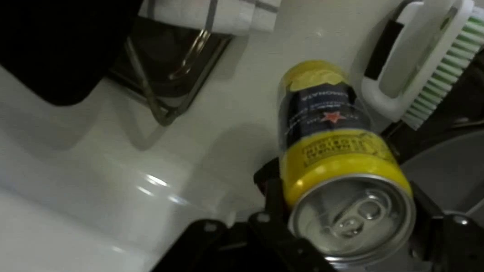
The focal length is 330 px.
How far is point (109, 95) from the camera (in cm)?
31.9
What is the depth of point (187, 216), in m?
0.384
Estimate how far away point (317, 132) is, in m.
0.154
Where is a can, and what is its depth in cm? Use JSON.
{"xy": [347, 189], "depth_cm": 13.6}
